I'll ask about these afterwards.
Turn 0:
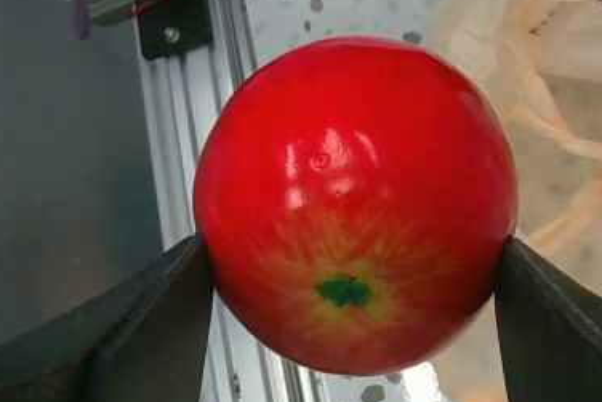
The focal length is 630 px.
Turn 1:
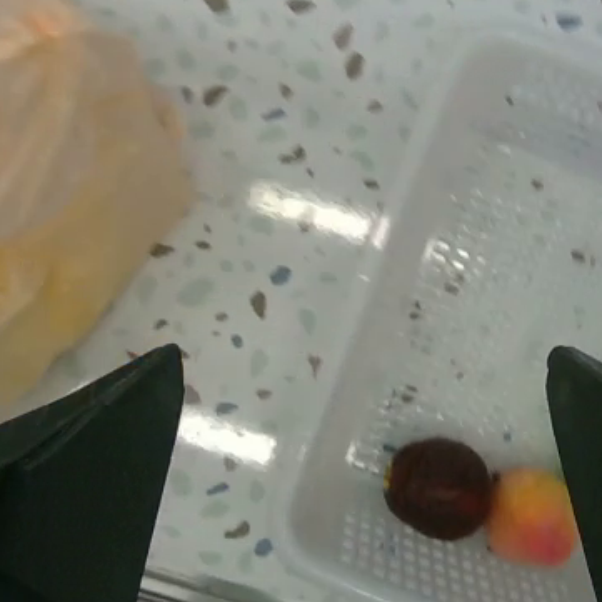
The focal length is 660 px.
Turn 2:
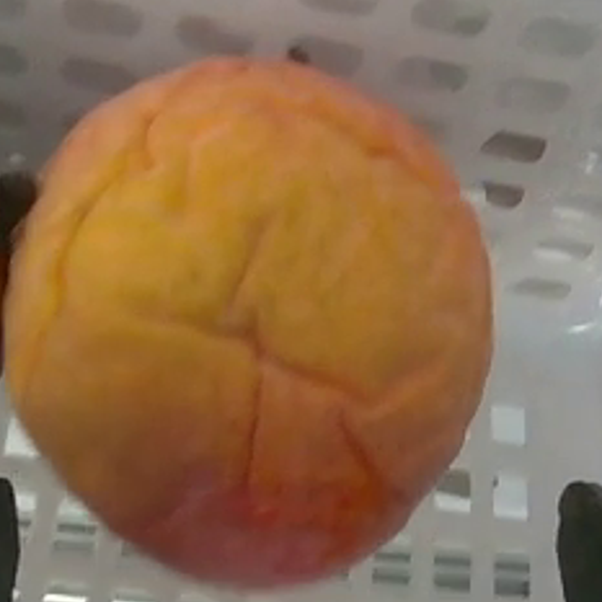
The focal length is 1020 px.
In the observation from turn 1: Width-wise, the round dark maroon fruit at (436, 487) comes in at 0.069 meters.
